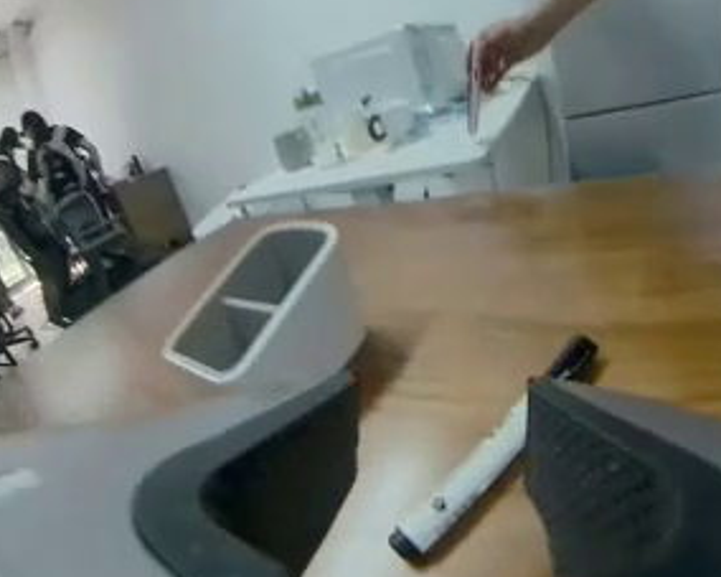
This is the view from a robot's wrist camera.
Measured from the camera, pixel <219, 176> is 105.1 in away.
Measured from the camera, pixel <346, 288> is 10.8 in away.
Along the camera's viewing axis, pixel <404, 227> is 18.0 in out.
Of pixel <572, 118> and pixel <366, 349>, the camera is farther from pixel <572, 118>.
Pixel <387, 504> is at a depth of 7.5 in.
The actual distance between pixel <666, 263> and pixel <219, 176> is close to 112.1 in.
